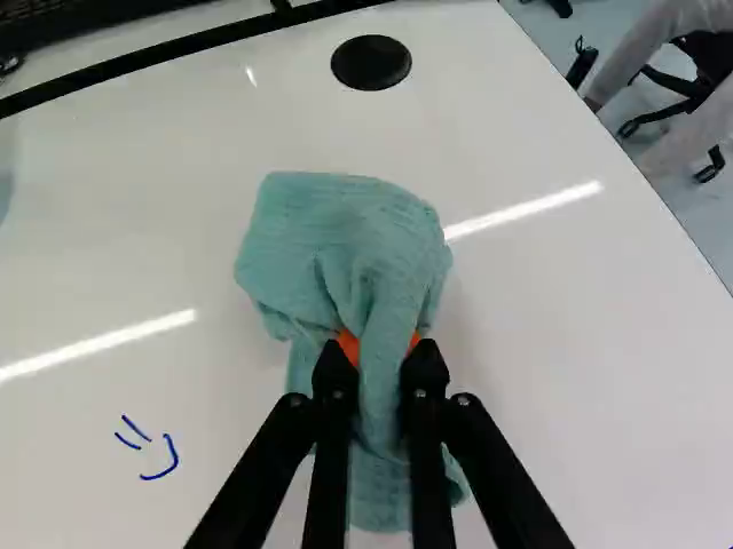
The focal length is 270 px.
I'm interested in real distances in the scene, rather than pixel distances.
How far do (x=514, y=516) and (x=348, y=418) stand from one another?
0.067 metres

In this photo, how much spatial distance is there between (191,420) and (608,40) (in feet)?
7.848

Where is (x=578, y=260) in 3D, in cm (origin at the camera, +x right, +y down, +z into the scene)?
(17.2, -2.1, 23.1)

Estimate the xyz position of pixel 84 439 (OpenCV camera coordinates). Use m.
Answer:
(-0.210, 0.111, 0.189)

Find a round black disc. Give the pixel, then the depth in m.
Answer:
(372,63), 0.302 m

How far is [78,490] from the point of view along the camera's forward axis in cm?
17.8

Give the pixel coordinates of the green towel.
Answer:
(345, 235)

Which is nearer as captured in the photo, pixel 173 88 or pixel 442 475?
pixel 442 475

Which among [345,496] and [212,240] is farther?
[212,240]

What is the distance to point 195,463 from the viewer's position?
186 millimetres

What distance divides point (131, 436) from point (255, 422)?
8.9 cm

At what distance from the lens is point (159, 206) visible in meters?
0.250

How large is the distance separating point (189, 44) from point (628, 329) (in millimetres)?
544

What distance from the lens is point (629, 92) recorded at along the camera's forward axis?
132.9cm

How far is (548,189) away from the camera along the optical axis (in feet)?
0.829

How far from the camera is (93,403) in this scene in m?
0.197

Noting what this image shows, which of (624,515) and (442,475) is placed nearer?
(442,475)

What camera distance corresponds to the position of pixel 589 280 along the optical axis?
22.6 centimetres

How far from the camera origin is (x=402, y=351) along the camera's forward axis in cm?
12.8
